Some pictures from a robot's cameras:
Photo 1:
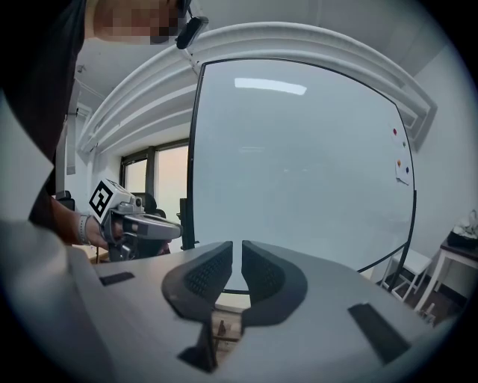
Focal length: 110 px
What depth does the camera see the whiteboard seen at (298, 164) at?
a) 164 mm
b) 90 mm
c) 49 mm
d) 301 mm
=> d) 301 mm
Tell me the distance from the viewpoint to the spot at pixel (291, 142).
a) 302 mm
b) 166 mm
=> a) 302 mm
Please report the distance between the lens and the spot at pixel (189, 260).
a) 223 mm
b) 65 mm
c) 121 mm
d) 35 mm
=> b) 65 mm
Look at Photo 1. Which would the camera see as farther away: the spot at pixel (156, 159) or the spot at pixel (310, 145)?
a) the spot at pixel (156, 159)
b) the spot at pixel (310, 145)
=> a) the spot at pixel (156, 159)
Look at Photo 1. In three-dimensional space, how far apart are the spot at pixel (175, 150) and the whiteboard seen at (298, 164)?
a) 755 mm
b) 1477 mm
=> b) 1477 mm
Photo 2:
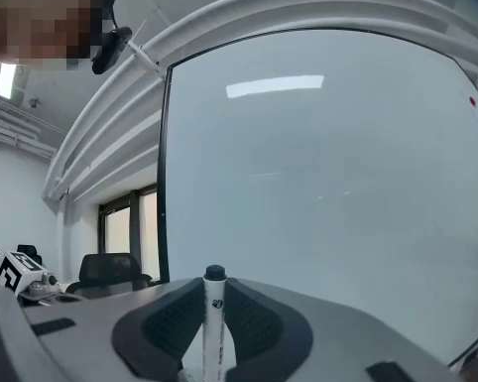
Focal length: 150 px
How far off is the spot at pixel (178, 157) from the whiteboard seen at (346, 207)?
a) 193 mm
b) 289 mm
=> b) 289 mm
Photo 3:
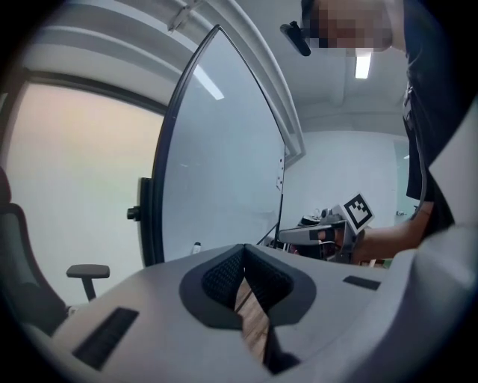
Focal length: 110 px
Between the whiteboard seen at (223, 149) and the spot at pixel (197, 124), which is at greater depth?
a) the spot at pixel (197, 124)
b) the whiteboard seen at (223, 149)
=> b) the whiteboard seen at (223, 149)
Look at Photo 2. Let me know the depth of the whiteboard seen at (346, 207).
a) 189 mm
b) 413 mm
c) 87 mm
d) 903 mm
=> a) 189 mm
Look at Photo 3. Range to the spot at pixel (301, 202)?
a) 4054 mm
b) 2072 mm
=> b) 2072 mm
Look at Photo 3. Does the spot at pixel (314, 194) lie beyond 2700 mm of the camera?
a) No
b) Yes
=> a) No
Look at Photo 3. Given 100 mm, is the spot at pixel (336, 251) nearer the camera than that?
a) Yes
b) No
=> b) No
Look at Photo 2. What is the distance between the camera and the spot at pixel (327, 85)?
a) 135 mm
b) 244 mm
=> b) 244 mm
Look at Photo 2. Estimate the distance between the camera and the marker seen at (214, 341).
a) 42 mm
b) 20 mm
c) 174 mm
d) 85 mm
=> d) 85 mm
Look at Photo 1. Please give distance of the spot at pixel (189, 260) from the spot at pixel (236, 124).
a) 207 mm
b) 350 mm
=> b) 350 mm
